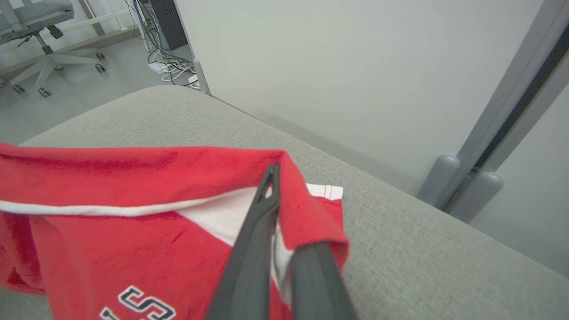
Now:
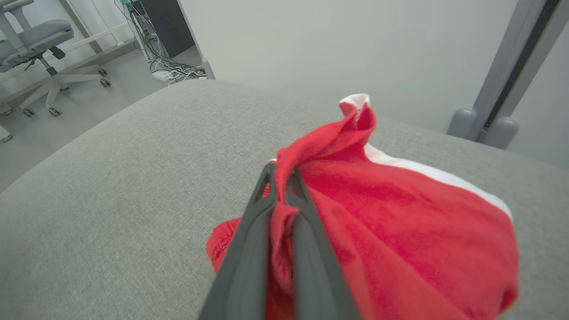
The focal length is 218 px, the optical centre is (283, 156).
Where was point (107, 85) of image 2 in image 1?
[102, 70]
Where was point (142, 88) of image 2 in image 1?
[136, 78]
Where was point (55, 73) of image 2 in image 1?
[50, 52]
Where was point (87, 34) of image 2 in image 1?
[90, 15]
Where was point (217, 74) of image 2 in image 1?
[207, 78]
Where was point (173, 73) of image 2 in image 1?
[169, 66]
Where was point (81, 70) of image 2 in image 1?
[78, 52]
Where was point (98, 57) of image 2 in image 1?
[100, 39]
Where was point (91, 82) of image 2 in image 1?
[86, 65]
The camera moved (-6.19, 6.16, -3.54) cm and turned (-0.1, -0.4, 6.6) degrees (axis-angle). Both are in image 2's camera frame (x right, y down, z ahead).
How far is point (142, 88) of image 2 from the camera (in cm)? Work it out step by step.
Same point in image 1: (136, 78)
Lens distortion: small
Without the rotation = (136, 78) rotated by (0.1, 0.4, -6.6) degrees = (130, 95)
Shift in x = 130 - 142 = -12 px
Pixels from centre = 130 - 283 = -153 px
Depth = (focal length * move right - pixels from centre * move ahead) / shift = (218 * (-6.19) - (-153) * (-3.54)) / (-12) = (-1349.42 - 541.62) / (-12) = -1891.04 / (-12) = 157.6 cm
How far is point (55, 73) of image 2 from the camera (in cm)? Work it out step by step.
Same point in image 1: (50, 52)
Lens distortion: too large to triangulate
Depth: about 160.2 cm
